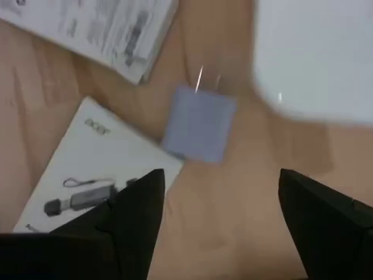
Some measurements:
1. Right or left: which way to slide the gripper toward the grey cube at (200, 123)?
left
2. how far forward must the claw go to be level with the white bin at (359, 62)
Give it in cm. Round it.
9
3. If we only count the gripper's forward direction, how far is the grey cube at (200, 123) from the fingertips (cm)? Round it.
8
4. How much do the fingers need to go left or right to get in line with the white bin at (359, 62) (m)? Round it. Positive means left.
-0.10
